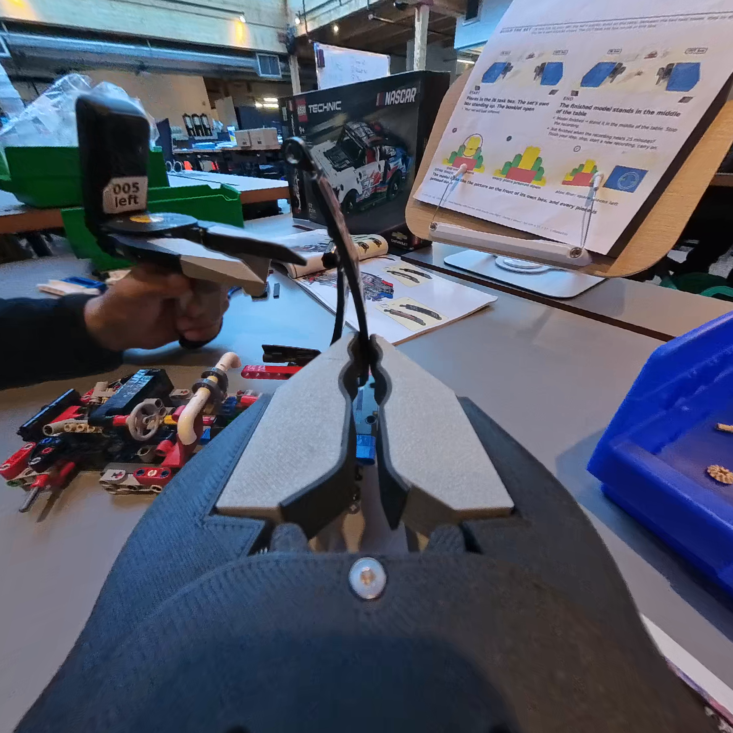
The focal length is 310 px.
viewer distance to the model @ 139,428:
18.9 cm
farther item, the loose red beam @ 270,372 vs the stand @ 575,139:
the stand
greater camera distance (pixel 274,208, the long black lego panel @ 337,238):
pixel 274,208
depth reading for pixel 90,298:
29.1 cm
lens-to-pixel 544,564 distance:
5.6 cm
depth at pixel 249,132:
292.2 cm
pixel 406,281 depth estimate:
47.5 cm
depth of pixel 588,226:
34.3 cm
